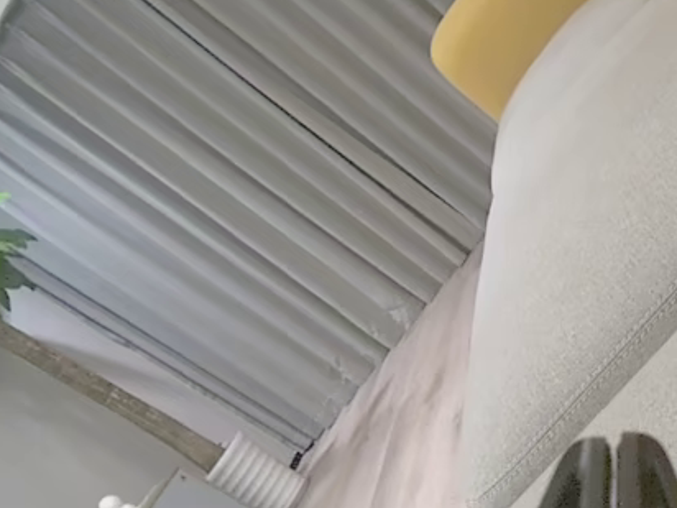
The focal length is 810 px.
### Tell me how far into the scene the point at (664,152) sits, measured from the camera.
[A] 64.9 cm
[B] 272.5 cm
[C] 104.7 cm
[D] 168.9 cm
[A]

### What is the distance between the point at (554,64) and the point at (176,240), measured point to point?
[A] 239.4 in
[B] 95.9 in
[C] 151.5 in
[B]

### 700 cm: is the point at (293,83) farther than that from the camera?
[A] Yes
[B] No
[B]

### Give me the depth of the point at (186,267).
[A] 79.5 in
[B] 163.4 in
[B]

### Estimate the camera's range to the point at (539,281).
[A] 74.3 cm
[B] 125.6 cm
[A]

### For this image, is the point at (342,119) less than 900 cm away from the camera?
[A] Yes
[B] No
[A]

